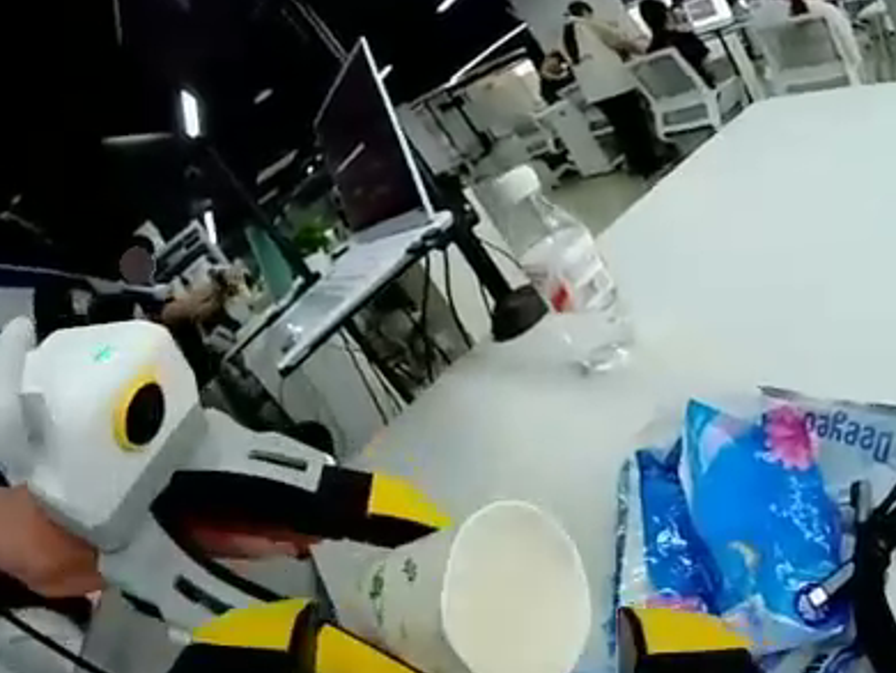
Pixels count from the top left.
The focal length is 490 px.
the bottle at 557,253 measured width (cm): 5.7
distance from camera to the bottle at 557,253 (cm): 34.1
